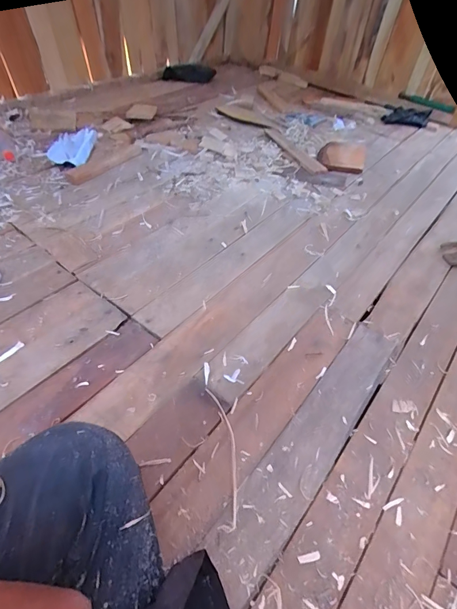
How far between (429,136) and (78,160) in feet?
4.472

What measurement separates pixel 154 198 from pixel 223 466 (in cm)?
80.6

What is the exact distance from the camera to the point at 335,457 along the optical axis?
599mm

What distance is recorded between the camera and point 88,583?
11.69 inches

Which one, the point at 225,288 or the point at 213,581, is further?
the point at 225,288

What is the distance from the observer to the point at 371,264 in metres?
0.971

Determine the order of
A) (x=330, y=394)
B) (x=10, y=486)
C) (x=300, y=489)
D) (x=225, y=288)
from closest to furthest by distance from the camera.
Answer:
(x=10, y=486) → (x=300, y=489) → (x=330, y=394) → (x=225, y=288)

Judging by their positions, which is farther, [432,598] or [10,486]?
[432,598]

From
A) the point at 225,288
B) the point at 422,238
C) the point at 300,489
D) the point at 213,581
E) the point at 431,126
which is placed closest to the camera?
the point at 213,581

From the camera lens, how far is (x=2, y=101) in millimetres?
1446

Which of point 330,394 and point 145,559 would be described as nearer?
point 145,559

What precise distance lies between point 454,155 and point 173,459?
1.509 metres

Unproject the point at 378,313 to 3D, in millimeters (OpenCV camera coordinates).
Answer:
(341, 20, 842)

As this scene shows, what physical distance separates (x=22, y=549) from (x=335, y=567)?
403 mm

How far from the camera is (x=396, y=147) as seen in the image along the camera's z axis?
1.443 meters

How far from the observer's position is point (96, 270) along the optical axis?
0.861m

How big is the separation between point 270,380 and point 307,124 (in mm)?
1232

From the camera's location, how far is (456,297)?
89.3cm

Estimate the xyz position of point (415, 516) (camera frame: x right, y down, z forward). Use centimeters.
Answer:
(27.8, 31.4, 54.9)

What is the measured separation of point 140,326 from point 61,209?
0.494 meters

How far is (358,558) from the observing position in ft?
1.670

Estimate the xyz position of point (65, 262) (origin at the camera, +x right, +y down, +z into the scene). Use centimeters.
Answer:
(-38.6, -10.0, 87.6)

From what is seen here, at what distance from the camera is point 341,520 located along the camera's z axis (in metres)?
0.539
